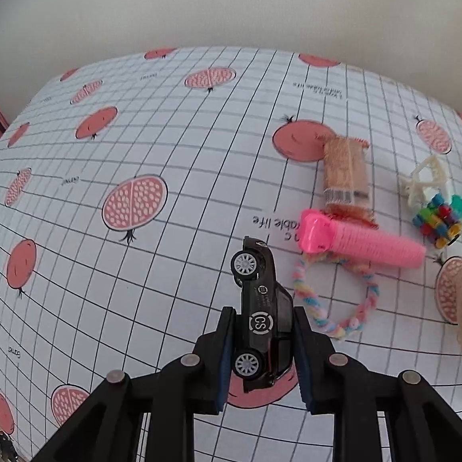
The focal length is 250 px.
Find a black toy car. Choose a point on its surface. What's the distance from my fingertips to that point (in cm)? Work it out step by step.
Where the fingertips would meet: at (260, 315), depth ~ 13.1 cm
Black toy car: at (262, 351), depth ~ 9.5 cm
Forward = object depth - fingertip depth = 9.5 - 13.1 = -3.6 cm
Right of the fingertips ~ 0.1 cm
Down from the fingertips ~ 0.6 cm
Distance = sqrt(forward**2 + right**2 + down**2) = sqrt((-3.6)**2 + 0.1**2 + 0.6**2) = 3.7 cm
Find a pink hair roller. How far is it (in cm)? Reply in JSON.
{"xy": [320, 233], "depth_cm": 16.4}
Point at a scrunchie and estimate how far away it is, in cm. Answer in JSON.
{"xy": [338, 331], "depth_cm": 17.1}
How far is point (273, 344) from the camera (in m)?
0.097
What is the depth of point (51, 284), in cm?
17.8
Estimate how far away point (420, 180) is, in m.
0.219
